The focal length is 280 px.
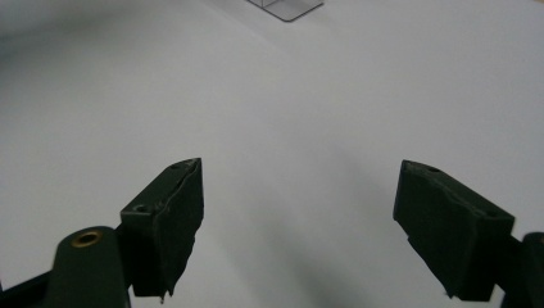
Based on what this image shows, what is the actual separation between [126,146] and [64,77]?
0.428 ft

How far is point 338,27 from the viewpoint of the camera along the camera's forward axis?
0.286 metres

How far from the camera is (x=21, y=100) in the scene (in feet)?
0.870

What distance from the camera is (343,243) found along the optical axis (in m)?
0.166

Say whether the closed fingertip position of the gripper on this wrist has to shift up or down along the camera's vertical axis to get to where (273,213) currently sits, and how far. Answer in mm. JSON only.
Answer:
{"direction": "down", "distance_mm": 32}

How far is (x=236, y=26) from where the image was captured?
0.995 feet

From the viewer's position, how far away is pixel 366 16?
0.966ft

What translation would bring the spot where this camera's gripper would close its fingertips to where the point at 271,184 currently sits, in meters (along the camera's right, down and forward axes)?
(-0.009, 0.014, 0.080)

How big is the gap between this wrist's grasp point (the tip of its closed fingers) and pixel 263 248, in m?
0.076

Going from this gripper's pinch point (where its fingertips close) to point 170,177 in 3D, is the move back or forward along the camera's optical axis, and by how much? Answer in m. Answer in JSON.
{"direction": "back", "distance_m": 0.030}

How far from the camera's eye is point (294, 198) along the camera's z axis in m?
0.185

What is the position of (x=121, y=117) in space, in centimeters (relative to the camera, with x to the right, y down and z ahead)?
(-13.1, -3.2, 24.1)

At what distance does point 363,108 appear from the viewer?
0.223m

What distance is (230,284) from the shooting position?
158mm

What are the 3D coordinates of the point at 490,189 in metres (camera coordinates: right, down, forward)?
(0.140, 0.023, 0.176)

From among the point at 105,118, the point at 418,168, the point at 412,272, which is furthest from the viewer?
the point at 105,118

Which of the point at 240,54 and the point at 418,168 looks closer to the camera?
the point at 418,168

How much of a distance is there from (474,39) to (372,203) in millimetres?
205

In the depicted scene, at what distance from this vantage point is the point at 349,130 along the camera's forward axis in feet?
0.696

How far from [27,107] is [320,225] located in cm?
28.7

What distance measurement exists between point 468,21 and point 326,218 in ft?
0.847

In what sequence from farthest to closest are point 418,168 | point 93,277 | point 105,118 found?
point 105,118 > point 418,168 > point 93,277

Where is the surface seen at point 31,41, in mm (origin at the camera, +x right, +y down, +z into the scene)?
(-280, -131, 323)

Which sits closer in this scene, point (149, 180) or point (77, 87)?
point (149, 180)

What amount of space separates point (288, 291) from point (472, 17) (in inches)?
12.40

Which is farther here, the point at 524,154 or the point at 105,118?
the point at 105,118

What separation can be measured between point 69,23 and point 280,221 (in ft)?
1.187
